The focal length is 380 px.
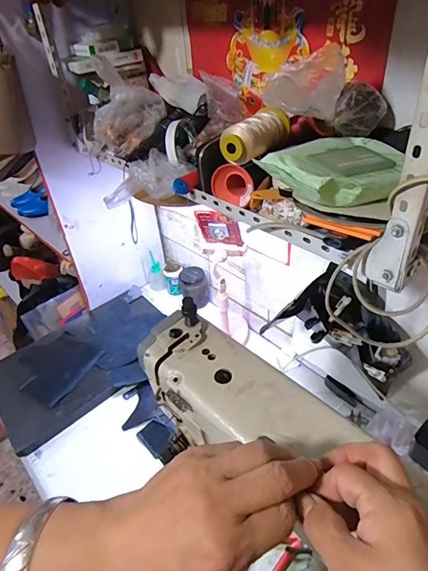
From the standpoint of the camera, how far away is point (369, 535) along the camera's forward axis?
0.632 ft

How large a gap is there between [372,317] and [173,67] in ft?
1.93

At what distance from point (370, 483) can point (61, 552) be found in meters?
0.18

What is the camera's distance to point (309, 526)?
21.7cm

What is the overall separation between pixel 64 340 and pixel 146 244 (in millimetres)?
322

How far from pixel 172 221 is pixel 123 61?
1.319 feet

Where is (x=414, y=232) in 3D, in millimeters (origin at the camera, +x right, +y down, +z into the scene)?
(182, -48, 339)

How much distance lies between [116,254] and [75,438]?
1.455ft

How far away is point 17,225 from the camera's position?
4.318 feet

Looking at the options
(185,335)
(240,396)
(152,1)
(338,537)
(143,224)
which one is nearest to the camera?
(338,537)

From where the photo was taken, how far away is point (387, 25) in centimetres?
42.1

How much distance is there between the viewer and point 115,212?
3.111 feet

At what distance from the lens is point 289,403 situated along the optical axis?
325 millimetres

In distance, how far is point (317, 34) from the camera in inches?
19.10

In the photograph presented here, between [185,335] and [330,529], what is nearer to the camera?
[330,529]

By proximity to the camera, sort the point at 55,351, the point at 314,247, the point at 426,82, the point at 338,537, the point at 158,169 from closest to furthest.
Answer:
the point at 338,537
the point at 426,82
the point at 314,247
the point at 158,169
the point at 55,351

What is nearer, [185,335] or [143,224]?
[185,335]

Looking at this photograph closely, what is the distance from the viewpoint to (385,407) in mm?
684

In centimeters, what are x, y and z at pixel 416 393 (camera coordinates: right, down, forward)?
(36.0, 19.1, 68.5)

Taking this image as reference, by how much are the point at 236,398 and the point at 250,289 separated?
58.0 centimetres

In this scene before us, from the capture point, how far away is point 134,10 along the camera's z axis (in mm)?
709

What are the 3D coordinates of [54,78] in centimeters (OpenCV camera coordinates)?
(-30.9, -40.1, 72.1)

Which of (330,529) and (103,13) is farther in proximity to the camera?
(103,13)
